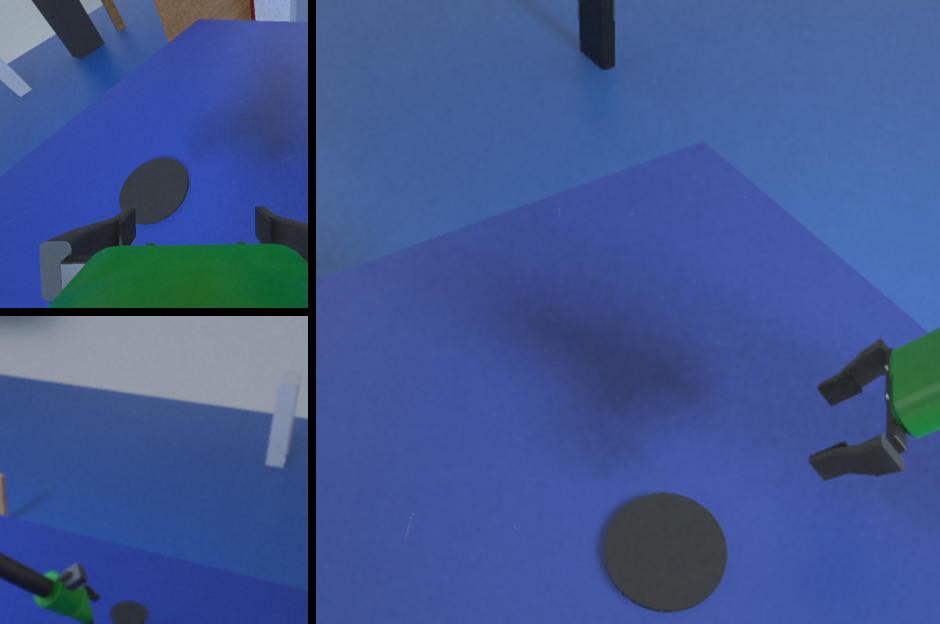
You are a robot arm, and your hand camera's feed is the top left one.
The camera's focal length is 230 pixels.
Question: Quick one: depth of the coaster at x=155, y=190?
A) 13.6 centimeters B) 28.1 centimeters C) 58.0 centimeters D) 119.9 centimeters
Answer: B

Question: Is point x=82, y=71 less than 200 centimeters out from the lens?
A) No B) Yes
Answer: A

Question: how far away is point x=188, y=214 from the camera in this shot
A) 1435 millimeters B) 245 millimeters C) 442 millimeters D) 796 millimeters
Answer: B

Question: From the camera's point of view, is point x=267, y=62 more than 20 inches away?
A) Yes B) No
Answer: B

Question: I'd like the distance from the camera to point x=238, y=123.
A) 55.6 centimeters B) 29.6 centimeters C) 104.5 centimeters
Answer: B

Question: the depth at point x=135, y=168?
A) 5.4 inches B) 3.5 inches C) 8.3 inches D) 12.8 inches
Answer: D

